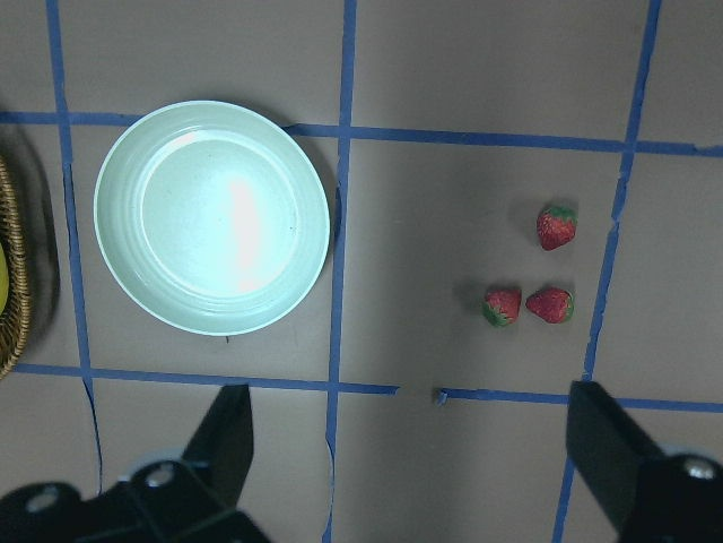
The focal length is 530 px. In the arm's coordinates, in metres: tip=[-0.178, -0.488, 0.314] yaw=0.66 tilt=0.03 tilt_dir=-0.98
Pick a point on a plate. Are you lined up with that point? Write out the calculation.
Plate: at (211, 209)
Where the gripper would land: (392, 228)
Gap right in the image ≈ -0.154 m
Gap up in the image ≈ 0.020 m
Image right, in the arm's axes = (cos(yaw), sin(yaw)) = (cos(0.66), sin(0.66)) = (0.790, 0.613)
Image up, in the arm's axes = (-sin(yaw), cos(yaw)) = (-0.613, 0.790)
Move = gap right × image right + gap up × image up = -0.154 × (0.790, 0.613) + 0.020 × (-0.613, 0.790) = (-0.134, -0.079) m
Goal = tip + move = (-0.178, -0.488) + (-0.134, -0.079) = (-0.312, -0.567) m
Distance to move = √((-0.134)² + (-0.079)²) = 0.156 m
Lined up (within 0.02 m)? 0.156 ≥ 0.02, so no
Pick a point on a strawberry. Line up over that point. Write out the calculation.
Strawberry: at (556, 221)
Where the gripper would land: (392, 228)
Gap right in the image ≈ 0.132 m
Gap up in the image ≈ 0.007 m
Image right, in the arm's axes = (cos(yaw), sin(yaw)) = (cos(0.66), sin(0.66)) = (0.790, 0.613)
Image up, in the arm's axes = (-sin(yaw), cos(yaw)) = (-0.613, 0.790)
Move = gap right × image right + gap up × image up = 0.132 × (0.790, 0.613) + 0.007 × (-0.613, 0.790) = (0.100, 0.086) m
Goal = tip + move = (-0.178, -0.488) + (0.100, 0.086) = (-0.078, -0.402) m
Distance to move = √(0.100² + 0.086²) = 0.132 m
Lined up before moving (within 0.02 m)? 0.132 ≥ 0.02, so no
